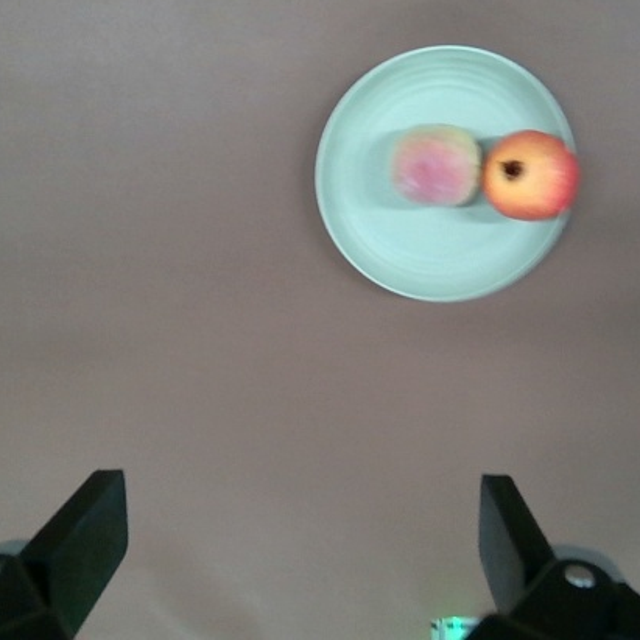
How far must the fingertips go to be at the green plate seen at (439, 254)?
42.1 centimeters away.

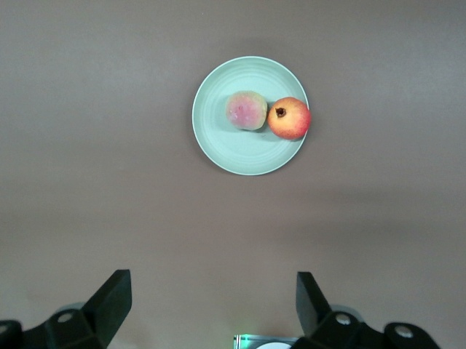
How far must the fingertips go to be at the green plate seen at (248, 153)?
42.2 centimeters away.

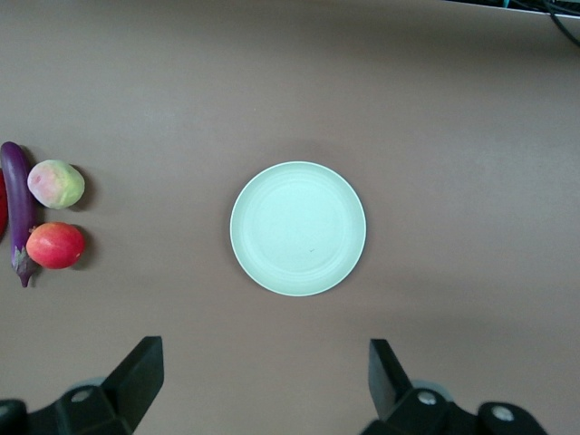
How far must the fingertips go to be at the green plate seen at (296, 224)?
43.6 centimeters away.

